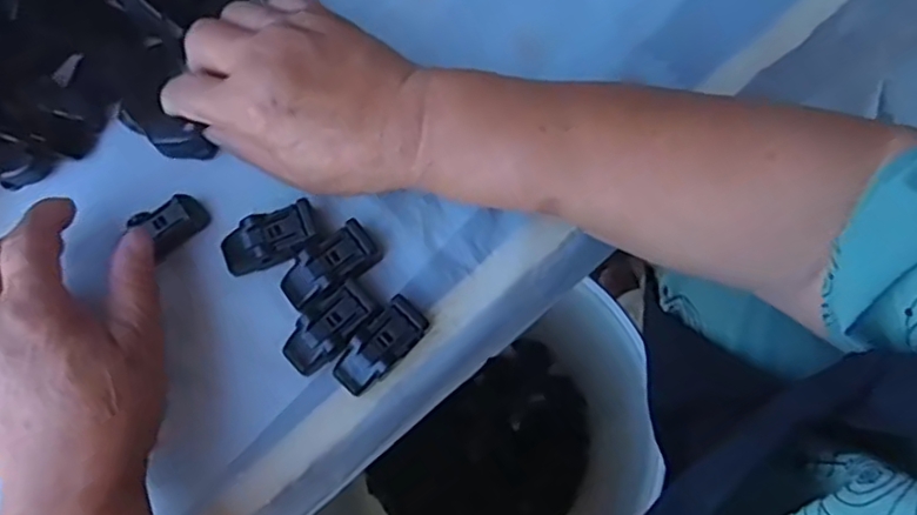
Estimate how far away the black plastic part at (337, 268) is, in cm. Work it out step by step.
Opposite edges: (285, 295), (371, 236)
True size ≈ 5.0 cm
Size in the image = sqrt((371 - 285)^2 + (295 - 236)^2) = 104 px
Focal length ≈ 730 px
Distance = focal length * true size / size in the image = 730 * 5.0 / 104 = 35.1 cm
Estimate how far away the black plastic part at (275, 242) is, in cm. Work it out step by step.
Opposite edges: (222, 253), (316, 222)
True size ≈ 4.9 cm
Size in the image = sqrt((316 - 222)^2 + (253 - 222)^2) = 99 px
Distance = focal length * true size / size in the image = 730 * 4.9 / 99 = 36.1 cm
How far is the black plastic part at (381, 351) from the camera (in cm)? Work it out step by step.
Opposite edges: (341, 384), (417, 308)
True size ≈ 5.1 cm
Size in the image = sqrt((417 - 341)^2 + (384 - 308)^2) = 107 px
Distance = focal length * true size / size in the image = 730 * 5.1 / 107 = 34.8 cm
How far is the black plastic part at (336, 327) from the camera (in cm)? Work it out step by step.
Opposite edges: (363, 290), (290, 363)
True size ≈ 4.9 cm
Size in the image = sqrt((363 - 290)^2 + (363 - 290)^2) = 103 px
Distance = focal length * true size / size in the image = 730 * 4.9 / 103 = 34.7 cm
